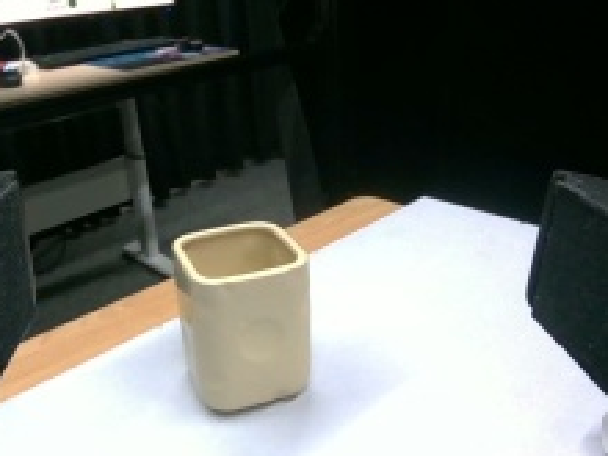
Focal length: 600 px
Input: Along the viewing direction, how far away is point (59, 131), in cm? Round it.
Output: Maybe 212 centimeters.
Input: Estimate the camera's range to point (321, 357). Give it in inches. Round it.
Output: Roughly 19 inches from the viewpoint.
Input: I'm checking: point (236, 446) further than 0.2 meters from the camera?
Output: Yes.
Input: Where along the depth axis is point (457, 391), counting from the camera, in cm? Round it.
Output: It's about 44 centimeters away.
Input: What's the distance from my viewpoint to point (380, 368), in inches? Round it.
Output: The camera is 18 inches from point (380, 368).
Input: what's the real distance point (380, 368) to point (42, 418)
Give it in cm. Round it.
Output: Just about 25 centimeters.
